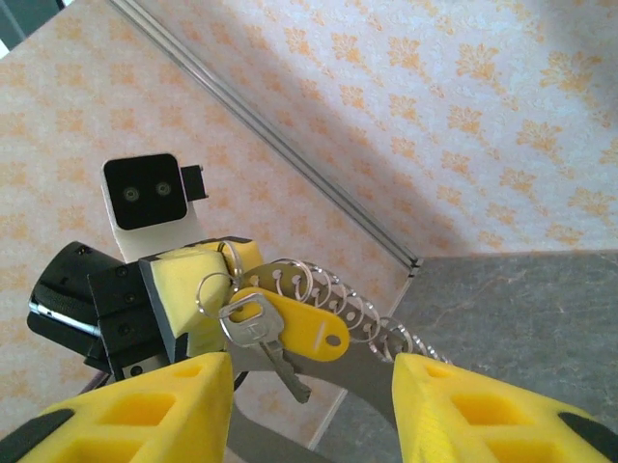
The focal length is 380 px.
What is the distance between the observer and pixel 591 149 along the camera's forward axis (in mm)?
440

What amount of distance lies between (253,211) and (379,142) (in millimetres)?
331

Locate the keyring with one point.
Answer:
(333, 292)

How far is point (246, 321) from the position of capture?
5.83 inches

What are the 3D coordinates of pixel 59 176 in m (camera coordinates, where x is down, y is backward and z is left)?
(-0.100, -0.716, 0.485)

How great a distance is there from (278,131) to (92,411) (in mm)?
834

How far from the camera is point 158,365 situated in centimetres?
20.8

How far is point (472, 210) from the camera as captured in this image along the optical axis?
0.675 metres

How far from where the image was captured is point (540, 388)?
19.27 inches

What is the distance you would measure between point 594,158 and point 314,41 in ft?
1.340

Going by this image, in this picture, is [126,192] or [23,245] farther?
[23,245]

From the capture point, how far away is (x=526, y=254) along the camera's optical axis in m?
0.663

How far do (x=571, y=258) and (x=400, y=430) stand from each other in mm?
629

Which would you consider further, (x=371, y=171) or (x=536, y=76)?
(x=371, y=171)

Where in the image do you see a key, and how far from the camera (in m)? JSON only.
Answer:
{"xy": [249, 327], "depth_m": 0.149}

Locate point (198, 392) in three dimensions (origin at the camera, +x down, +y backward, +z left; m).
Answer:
(0.031, -0.071, 0.022)

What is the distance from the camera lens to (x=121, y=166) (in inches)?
8.34

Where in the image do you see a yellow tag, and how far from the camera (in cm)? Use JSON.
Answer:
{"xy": [305, 333], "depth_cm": 15.1}

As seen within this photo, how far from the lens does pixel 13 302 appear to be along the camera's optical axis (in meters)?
0.674

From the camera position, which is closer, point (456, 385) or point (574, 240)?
point (456, 385)
